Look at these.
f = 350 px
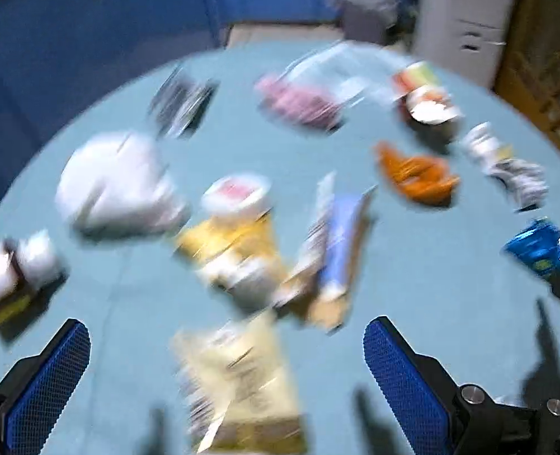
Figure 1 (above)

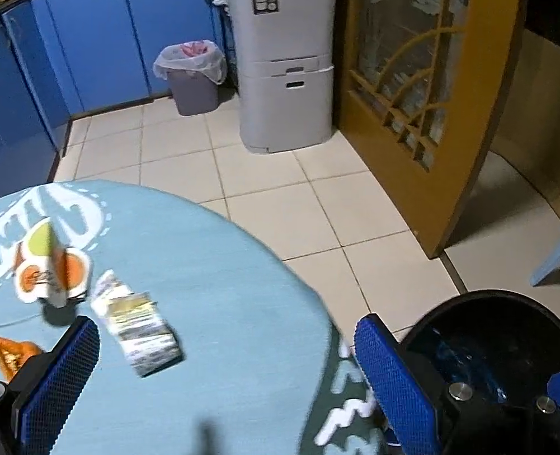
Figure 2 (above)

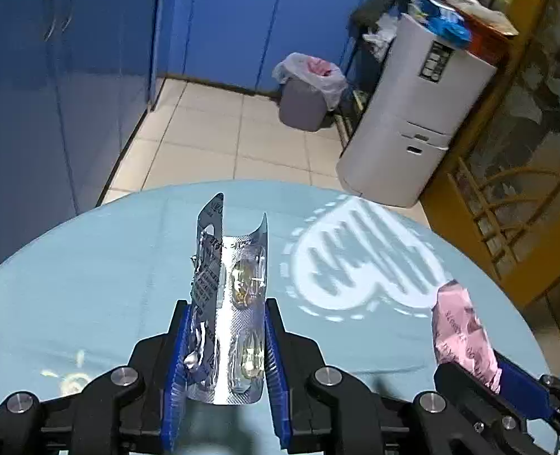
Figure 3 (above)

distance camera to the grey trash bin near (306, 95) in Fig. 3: 143.0cm
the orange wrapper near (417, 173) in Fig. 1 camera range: 21.7cm
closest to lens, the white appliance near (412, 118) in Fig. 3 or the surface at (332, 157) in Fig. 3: the white appliance near (412, 118) in Fig. 3
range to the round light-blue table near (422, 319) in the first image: 17.6cm
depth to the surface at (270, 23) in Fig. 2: 92.7cm
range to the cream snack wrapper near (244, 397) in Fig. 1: 13.2cm
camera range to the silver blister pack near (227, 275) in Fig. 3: 11.6cm
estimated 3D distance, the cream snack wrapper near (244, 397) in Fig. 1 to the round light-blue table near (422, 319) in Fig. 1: 10.6cm
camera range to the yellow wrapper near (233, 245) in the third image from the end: 19.1cm
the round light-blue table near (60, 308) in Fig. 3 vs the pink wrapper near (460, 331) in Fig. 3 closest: the pink wrapper
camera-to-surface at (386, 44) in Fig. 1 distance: 144.6cm
